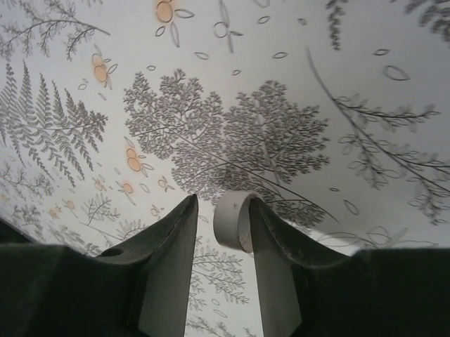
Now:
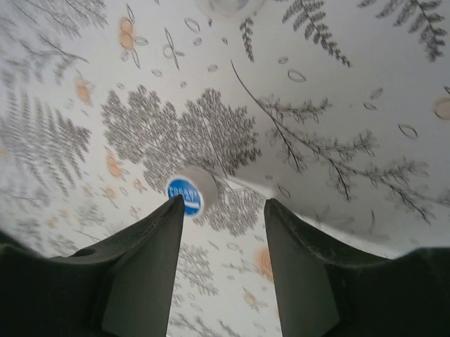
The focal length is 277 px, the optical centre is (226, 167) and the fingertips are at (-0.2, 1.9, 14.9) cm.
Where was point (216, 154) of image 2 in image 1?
[268, 157]
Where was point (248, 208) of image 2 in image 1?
[301, 219]
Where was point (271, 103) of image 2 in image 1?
[353, 104]
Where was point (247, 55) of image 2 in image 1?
[330, 41]
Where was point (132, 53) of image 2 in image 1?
[171, 27]
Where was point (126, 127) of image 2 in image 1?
[154, 116]
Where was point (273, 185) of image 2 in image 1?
[337, 199]
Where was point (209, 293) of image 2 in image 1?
[238, 300]
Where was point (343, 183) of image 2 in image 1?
[432, 204]
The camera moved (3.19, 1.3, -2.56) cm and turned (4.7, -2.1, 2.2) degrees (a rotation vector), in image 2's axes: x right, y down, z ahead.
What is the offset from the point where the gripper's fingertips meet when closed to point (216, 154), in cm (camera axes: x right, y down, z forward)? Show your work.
Match in image 1: (268, 157)
Lens distortion: small
With the camera's turn undone = (268, 157) rotated by (-4.7, 2.1, -2.2) degrees = (278, 178)
Shift in x = 278 - 216 = 62 px
Pixels from centre = 278 - 226 = 52 px
Depth = (focal length · move right - pixels from centre · move ahead) / shift = (277 · 3.19 - 52 · (-2.56)) / 62 = (883.63 - (-133.12)) / 62 = 1016.75 / 62 = 16.4 cm
Right of the camera = (x - centre x) · depth / focal length = (216 - 226) · 16.4 / 277 = -0.6 cm
Down from the camera = (y - centre y) · depth / focal length = (154 - 167) · 16.4 / 277 = -0.8 cm
From the fingertips = (right, down, depth) - fingertips = (-0.6, -0.8, 16.4) - (-0.2, 1.9, 14.9) = (-0.4, -2.7, 1.5) cm
Between the fingers? no
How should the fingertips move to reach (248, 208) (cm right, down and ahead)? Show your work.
Match in image 1: (301, 219)
Lens distortion: small
With the camera's turn undone = (301, 219) rotated by (-4.7, 2.1, -2.2) degrees = (316, 240)
Shift in x = 316 - 248 = 68 px
Pixels from centre = 316 - 226 = 90 px
Depth = (focal length · move right - pixels from centre · move ahead) / shift = (277 · 3.19 - 90 · (-2.56)) / 68 = (883.63 - (-230.4)) / 68 = 1114.03 / 68 = 16.4 cm
Right of the camera = (x - centre x) · depth / focal length = (248 - 226) · 16.4 / 277 = 1.3 cm
Down from the camera = (y - centre y) · depth / focal length = (208 - 167) · 16.4 / 277 = 2.4 cm
From the fingertips = (right, down, depth) - fingertips = (1.3, 2.4, 16.4) - (-0.2, 1.9, 14.9) = (1.5, 0.5, 1.5) cm
Between the fingers? maybe
